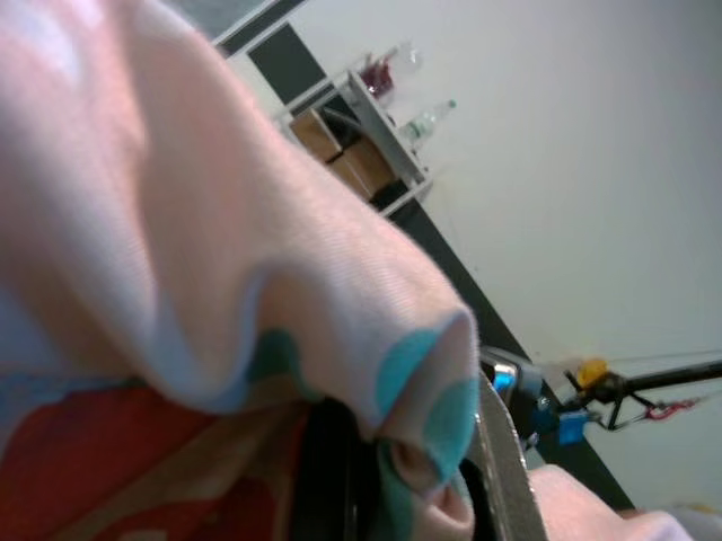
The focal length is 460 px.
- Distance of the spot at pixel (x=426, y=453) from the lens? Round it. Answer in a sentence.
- Seen from the camera, the spot at pixel (x=426, y=453) lies at a depth of 6 cm.
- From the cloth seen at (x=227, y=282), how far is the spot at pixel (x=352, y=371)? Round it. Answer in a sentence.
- The real-world distance between the cloth seen at (x=227, y=282) and the spot at pixel (x=352, y=371) is approximately 2 cm.
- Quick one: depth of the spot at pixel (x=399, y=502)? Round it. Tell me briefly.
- The depth of the spot at pixel (x=399, y=502) is 6 cm.
